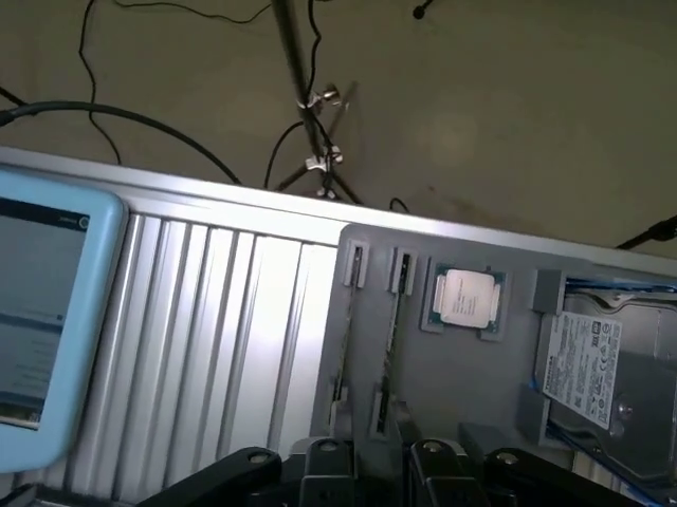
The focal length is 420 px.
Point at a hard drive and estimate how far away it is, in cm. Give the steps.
Pixel: (592, 371)
Edge pixels: (606, 290), (606, 466)
Size in the image = 466 - 290 = 176 px
True size ≈ 10.0 cm
Distance = focal length × true size / size in the image = 420 × 10.0 / 176 = 23.9 cm
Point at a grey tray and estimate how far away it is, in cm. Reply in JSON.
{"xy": [456, 379], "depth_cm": 32.7}
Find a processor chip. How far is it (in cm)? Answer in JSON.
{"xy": [467, 299], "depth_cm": 31.6}
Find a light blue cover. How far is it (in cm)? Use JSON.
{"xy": [91, 327], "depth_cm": 31.1}
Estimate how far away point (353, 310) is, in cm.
32.8
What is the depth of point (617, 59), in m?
1.23
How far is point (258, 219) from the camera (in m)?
0.34
